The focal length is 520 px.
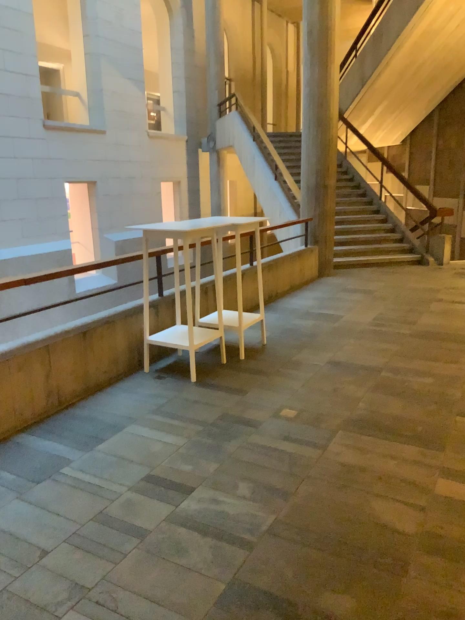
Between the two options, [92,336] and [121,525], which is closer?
[121,525]

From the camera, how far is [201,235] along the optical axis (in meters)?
4.03

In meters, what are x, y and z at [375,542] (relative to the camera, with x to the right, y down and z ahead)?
(0.61, 1.01, 2.19)

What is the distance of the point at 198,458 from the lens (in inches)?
114

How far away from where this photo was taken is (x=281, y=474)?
2.72 m

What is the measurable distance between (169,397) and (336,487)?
1.49 meters

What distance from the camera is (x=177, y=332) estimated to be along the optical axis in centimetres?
425

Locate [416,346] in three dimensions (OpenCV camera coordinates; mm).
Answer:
(1662, 388, 4656)

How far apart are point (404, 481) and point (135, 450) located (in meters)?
1.47

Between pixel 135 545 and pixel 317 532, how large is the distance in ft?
2.57

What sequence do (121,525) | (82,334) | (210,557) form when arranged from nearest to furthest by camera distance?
(210,557)
(121,525)
(82,334)

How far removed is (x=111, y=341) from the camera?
4039 mm

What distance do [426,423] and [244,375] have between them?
1.42m

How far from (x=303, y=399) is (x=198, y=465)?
1064 millimetres

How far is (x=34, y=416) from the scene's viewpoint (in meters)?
3.36

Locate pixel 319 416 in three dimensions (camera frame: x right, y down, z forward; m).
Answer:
(0.57, 0.74, 3.36)

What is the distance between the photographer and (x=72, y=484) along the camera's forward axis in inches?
104

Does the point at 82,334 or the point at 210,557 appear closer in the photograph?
the point at 210,557

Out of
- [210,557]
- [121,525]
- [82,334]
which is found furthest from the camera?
[82,334]

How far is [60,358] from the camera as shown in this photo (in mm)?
3551

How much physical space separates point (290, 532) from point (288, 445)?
0.78 metres

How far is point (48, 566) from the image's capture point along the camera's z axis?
6.87 ft
